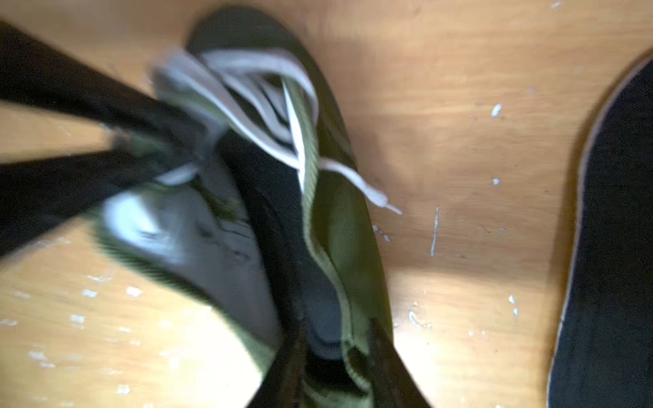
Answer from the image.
- Give me the range from the camera to the point at (279, 337). Roughly is fine. Say it as you would aloud.
- one hundred forty-four millimetres
- Give me the range from the camera to the point at (506, 331). Roughly is fine. Say it as you would aloud.
- one hundred forty-six millimetres
- Give me the range from the camera to the point at (338, 59). Roughly is fine. Say it as you would aloud.
- one hundred seventy-six millimetres
- Give me the range from the camera to the point at (233, 362). Roughly is fine. Say it as you would aloud.
- one hundred eighty-one millimetres
- Give me the range from the camera to the point at (196, 307). Roughly is fine. Say it as you would aloud.
- one hundred eighty-nine millimetres
- Give me the range from the camera to the point at (389, 164). Roughly is fine. Say it as you would aloud.
- one hundred sixty-five millimetres
- What's the camera's distance to the point at (92, 98)? Roughly is fine. Say it as you would aloud.
- seventy-one millimetres
